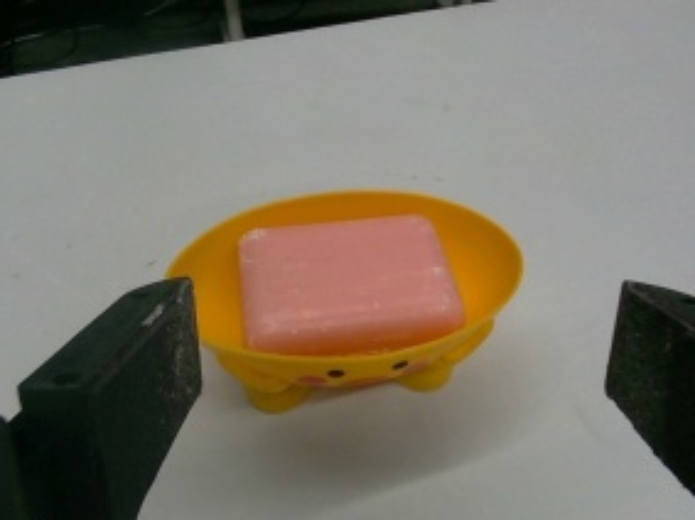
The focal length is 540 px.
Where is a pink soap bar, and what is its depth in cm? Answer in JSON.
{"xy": [349, 283], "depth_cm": 18.4}
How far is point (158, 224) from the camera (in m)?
0.27
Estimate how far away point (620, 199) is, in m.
0.30
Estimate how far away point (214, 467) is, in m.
0.20
